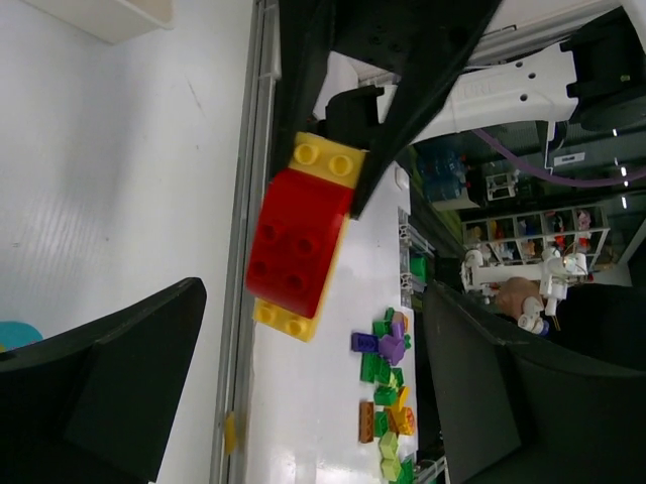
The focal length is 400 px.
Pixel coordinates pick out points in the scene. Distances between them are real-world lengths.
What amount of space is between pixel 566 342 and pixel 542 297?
0.404ft

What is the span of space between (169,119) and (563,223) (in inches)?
216.95

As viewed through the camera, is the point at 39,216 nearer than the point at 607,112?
Yes

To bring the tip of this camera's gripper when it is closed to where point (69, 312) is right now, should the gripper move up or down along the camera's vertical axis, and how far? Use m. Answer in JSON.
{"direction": "down", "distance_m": 0.030}

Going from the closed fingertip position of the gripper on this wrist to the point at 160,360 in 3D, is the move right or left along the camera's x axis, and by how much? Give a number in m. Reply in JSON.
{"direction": "left", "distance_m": 0.041}

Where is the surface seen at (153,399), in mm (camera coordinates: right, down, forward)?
(-47, 43, 109)

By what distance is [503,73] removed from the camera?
15.55 inches

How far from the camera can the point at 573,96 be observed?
371 millimetres

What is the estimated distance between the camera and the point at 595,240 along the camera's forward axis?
4877mm

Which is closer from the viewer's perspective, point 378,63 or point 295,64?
point 295,64

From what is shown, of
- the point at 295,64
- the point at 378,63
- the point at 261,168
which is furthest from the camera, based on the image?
the point at 261,168

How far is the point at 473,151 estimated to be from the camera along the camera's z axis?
4.14 m

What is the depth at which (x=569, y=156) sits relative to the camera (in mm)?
4253

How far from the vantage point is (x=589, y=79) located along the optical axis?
367 mm

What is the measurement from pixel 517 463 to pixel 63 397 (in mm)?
86

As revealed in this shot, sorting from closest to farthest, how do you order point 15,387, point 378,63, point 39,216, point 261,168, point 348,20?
1. point 15,387
2. point 348,20
3. point 378,63
4. point 39,216
5. point 261,168

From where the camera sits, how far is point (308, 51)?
147 millimetres

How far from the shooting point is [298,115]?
16.2 cm

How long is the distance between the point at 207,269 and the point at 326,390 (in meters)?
0.28

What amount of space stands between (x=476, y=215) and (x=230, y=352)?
17.169 ft

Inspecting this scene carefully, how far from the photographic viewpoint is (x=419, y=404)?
0.95 meters

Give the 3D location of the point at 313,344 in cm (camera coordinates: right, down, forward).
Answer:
(-1.3, 13.7, 54.9)

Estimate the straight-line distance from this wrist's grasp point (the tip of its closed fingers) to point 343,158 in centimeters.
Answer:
5.7

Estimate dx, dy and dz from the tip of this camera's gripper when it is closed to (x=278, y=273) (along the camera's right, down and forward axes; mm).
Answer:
(-13, -5, 16)

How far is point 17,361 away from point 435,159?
4.35m

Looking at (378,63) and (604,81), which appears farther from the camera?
(604,81)

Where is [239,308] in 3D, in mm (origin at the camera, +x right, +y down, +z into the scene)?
(-91, 68, 431)
